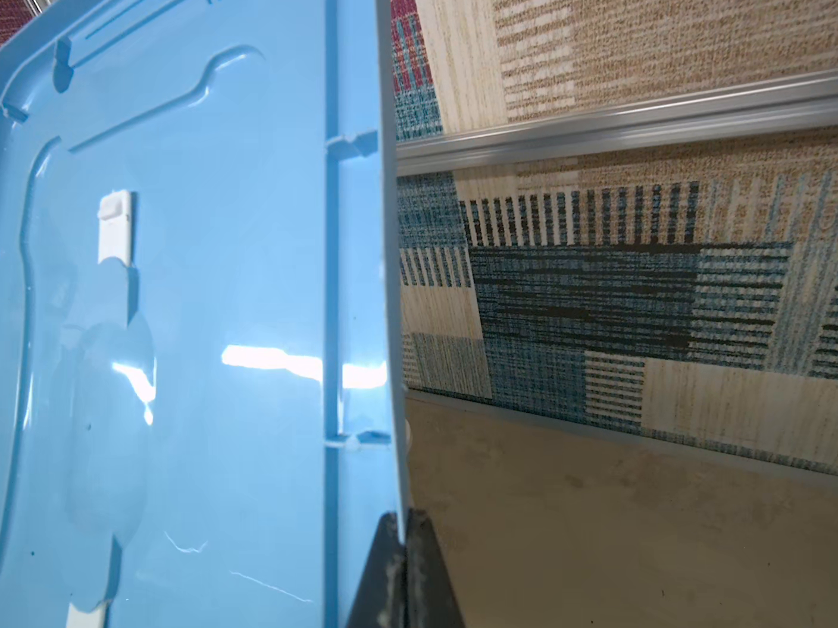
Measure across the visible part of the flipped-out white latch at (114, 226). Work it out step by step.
Actual span ≈ 2.7 cm
Edges: (114, 256), (115, 191)
Apparent span = √((115 − 114)² + (256 − 191)²) = 65 px
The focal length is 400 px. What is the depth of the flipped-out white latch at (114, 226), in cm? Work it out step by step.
Distance = focal length × actual span / apparent span = 400 × 2.7 / 65 = 16.6 cm
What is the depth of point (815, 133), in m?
0.319
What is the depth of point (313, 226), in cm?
12.4
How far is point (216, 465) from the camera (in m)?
0.129
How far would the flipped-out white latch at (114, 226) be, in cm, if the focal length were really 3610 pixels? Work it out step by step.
Distance = focal length × actual span / apparent span = 3610 × 2.7 / 65 = 150.0 cm
